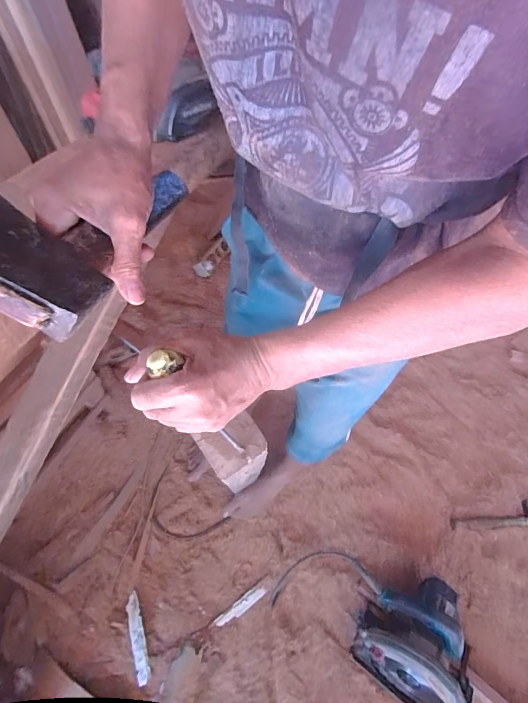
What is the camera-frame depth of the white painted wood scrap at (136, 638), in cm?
76.3
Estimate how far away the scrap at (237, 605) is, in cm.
82.9
